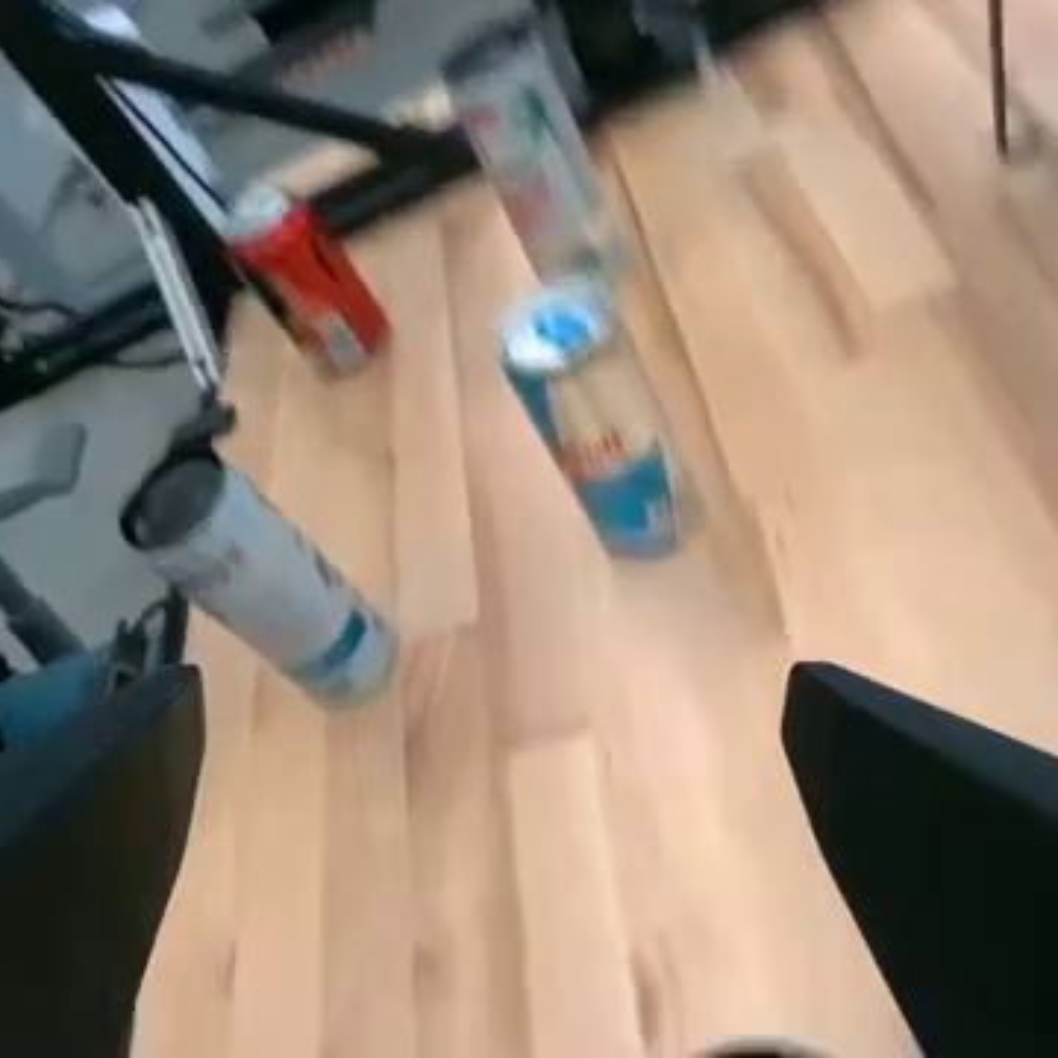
If the robot picked up the white can located at [498, 72], would it need to carry it left or right to reach the red can located at [283, 245]?
=> left
In the image, to move the white can located at [498, 72] to the red can located at [283, 245], is the direction down or up?
=> down
Does the red can located at [283, 245] have a width larger than 3.1 cm?
=> yes
